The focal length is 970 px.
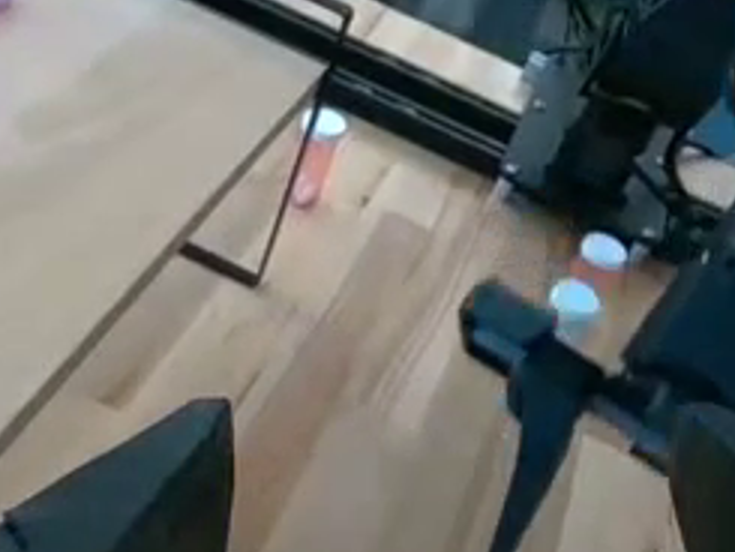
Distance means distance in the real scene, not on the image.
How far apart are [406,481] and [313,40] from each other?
399 mm

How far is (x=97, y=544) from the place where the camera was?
7.0 cm

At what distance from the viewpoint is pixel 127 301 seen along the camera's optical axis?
333mm

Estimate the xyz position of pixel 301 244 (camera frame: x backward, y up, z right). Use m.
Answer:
(-0.606, 0.020, -0.041)

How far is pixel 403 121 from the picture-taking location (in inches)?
28.63

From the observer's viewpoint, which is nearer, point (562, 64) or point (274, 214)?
point (274, 214)

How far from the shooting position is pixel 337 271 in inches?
23.49

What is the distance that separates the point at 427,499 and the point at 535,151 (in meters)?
0.322

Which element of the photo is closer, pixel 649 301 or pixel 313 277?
pixel 313 277

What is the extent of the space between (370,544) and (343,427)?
69 millimetres

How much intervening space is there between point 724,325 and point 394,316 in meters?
0.245

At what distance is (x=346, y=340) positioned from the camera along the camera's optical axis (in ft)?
1.829

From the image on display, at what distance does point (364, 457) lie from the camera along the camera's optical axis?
499 millimetres

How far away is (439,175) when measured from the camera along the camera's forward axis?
70.7cm

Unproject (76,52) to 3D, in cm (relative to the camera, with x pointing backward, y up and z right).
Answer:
(-41.9, 9.6, -12.5)

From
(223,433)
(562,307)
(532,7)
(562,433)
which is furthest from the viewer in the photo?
(532,7)

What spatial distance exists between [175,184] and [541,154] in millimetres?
402

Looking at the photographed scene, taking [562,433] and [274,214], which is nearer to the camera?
[562,433]

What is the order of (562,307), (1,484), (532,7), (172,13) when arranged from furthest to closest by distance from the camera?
(532,7)
(562,307)
(172,13)
(1,484)

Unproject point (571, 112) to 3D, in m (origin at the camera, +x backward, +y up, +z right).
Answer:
(-0.761, 0.128, 0.160)

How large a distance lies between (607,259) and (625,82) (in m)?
0.138

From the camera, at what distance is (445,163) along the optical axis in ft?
2.361

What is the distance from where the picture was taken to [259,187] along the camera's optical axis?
24.95 inches
